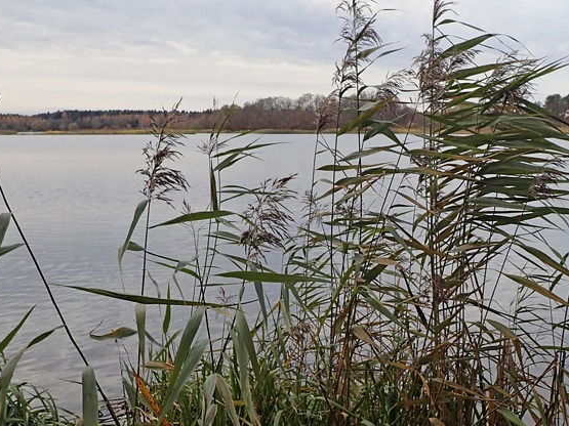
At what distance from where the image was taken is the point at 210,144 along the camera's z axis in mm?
3773

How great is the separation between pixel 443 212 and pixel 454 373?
75 cm

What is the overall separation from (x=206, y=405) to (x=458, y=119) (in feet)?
5.68

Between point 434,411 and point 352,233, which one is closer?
point 434,411

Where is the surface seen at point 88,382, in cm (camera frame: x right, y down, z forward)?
(-51, 45, 182)

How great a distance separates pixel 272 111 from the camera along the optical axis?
231 inches

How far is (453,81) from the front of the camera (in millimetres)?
3161

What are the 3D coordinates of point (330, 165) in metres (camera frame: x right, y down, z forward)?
(0.22, -0.22, 3.05)

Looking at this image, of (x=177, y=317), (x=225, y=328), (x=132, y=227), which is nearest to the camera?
(x=132, y=227)

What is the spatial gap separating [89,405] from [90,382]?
9cm

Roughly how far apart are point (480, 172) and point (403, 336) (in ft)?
3.30

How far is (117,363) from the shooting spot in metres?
7.33

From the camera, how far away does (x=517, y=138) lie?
2845 millimetres

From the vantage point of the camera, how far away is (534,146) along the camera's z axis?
2861 mm

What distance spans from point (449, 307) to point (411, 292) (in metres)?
0.47

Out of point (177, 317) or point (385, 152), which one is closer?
point (385, 152)

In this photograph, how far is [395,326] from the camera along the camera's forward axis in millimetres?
3896

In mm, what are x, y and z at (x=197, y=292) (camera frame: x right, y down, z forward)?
(-611, 576, 4860)

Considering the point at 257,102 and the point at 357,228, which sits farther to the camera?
the point at 257,102

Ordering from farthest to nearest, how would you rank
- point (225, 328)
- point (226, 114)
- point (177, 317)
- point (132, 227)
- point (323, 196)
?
point (177, 317), point (225, 328), point (226, 114), point (323, 196), point (132, 227)

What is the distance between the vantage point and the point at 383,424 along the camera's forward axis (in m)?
2.94

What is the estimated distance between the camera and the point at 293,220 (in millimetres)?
4022

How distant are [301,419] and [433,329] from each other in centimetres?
92
